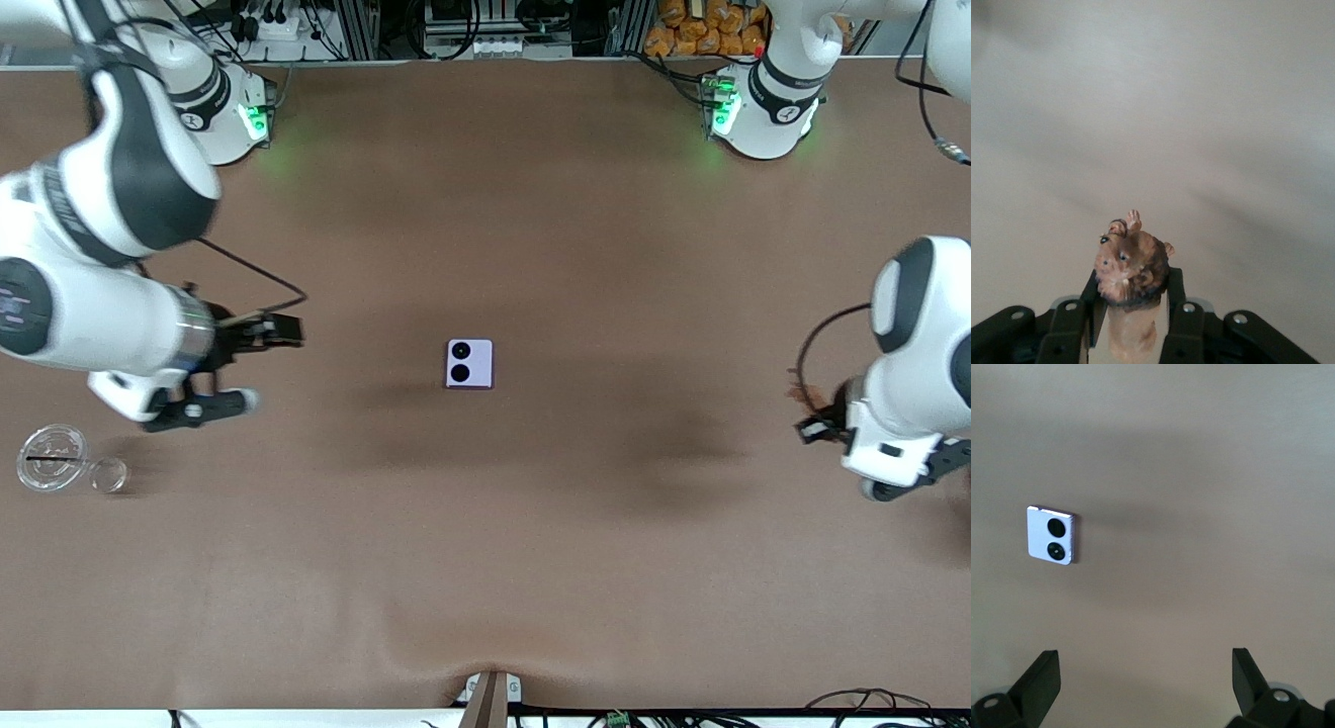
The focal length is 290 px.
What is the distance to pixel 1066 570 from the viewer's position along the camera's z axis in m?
0.50

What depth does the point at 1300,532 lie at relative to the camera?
0.38 m

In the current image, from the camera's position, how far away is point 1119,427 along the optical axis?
390 mm

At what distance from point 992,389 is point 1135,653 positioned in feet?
1.53

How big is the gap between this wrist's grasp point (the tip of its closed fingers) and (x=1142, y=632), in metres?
0.35

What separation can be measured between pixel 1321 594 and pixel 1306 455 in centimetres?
19.4

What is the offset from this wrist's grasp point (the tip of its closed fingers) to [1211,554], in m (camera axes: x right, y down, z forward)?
(0.089, -0.048, 0.259)

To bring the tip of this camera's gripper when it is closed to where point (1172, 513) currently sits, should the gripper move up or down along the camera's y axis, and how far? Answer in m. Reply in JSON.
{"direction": "up", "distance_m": 0.106}

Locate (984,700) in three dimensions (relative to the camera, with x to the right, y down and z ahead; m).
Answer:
(-0.060, 0.055, 0.106)

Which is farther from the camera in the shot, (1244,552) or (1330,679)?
(1330,679)

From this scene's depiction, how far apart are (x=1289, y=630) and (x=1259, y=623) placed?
45mm

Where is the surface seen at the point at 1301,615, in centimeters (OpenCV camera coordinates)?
(21.9, 10.4, 42.2)

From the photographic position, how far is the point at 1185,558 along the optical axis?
0.43 meters

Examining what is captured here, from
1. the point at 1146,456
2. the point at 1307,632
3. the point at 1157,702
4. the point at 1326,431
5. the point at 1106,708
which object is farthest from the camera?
the point at 1106,708

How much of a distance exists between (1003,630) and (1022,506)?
27.5cm

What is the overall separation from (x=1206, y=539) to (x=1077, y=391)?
26.2cm

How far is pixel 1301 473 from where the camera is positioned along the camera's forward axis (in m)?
0.35

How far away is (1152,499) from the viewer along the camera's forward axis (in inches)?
16.33

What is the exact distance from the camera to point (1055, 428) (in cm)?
41.3

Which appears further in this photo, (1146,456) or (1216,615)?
(1216,615)

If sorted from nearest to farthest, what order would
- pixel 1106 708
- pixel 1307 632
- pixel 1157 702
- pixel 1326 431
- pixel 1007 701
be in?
1. pixel 1007 701
2. pixel 1326 431
3. pixel 1307 632
4. pixel 1157 702
5. pixel 1106 708

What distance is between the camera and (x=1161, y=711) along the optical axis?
56.8 cm

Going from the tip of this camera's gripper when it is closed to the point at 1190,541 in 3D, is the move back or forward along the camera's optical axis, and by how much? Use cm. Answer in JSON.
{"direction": "forward", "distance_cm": 26.0}

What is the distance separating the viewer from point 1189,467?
386 mm

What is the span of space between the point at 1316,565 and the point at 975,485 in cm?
53.0

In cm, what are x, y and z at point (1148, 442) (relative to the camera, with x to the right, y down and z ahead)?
(-0.6, -13.6, 38.8)

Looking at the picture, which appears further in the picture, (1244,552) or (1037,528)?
(1037,528)
